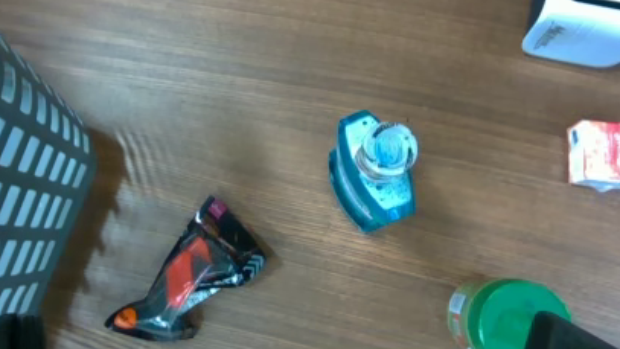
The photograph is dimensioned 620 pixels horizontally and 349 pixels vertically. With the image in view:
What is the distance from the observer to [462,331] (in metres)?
0.385

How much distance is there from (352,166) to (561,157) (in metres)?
0.242

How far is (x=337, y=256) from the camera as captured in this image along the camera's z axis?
441mm

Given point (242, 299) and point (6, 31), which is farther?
point (6, 31)

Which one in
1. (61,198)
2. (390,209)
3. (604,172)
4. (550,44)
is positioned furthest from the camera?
(550,44)

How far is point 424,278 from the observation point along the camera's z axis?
43.8 cm

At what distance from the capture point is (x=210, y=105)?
46.6cm

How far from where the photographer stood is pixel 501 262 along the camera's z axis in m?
0.441

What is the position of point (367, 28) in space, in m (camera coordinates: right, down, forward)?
(0.055, -0.142, 0.481)

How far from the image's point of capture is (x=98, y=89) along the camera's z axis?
18.48 inches

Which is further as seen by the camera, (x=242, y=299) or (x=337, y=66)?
(x=337, y=66)

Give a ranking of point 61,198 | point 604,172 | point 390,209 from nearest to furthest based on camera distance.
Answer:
point 390,209 < point 61,198 < point 604,172

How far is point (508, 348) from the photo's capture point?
34.8 centimetres

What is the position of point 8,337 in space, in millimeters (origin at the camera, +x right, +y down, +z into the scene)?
(-54, 29, 86)

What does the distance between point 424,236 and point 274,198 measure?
0.137 m

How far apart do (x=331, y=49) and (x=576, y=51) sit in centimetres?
21.9

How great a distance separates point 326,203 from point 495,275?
0.520 feet

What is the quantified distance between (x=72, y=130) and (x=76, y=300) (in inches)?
6.39

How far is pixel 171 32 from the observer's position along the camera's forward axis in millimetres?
480

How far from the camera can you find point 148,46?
478 millimetres

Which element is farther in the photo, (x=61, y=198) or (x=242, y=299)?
(x=242, y=299)

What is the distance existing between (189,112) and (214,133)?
0.106 ft

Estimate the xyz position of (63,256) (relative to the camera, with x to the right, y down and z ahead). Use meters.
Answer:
(-0.227, 0.076, 0.440)
